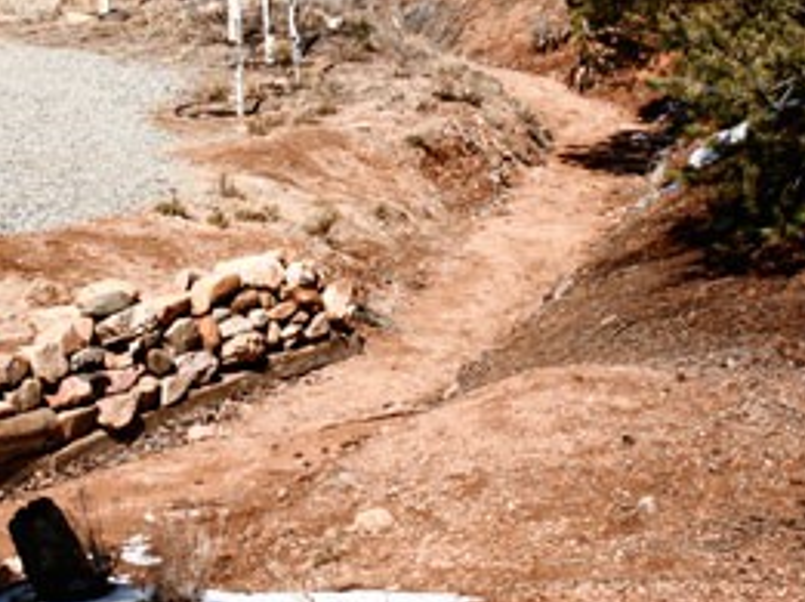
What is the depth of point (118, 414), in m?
10.789
